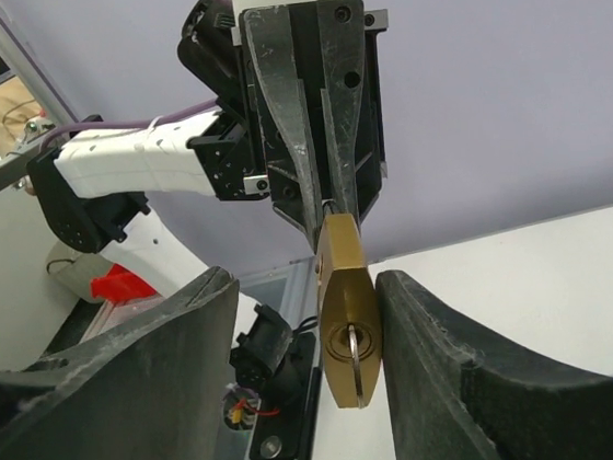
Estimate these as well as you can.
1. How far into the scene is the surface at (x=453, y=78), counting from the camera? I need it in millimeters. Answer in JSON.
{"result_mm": 655}
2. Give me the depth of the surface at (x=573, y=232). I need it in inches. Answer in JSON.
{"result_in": 27.0}
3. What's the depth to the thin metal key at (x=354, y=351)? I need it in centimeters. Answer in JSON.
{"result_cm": 12.2}
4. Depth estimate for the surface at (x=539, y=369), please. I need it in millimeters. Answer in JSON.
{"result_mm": 67}
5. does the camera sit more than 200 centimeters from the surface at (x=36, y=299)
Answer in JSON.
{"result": true}
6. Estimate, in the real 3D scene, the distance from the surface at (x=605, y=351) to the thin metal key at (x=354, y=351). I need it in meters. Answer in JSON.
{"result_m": 0.539}
